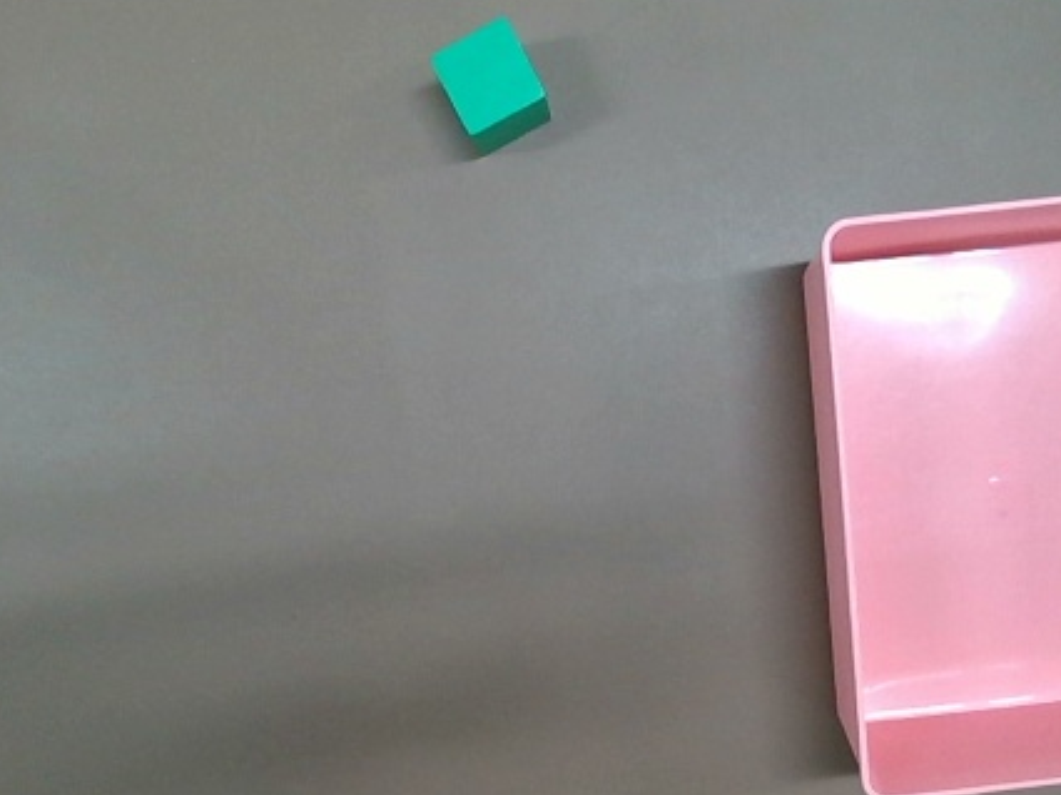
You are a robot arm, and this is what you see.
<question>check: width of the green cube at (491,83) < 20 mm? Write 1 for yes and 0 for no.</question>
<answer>0</answer>
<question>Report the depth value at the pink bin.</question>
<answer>603 mm</answer>
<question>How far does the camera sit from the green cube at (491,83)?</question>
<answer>532 mm</answer>
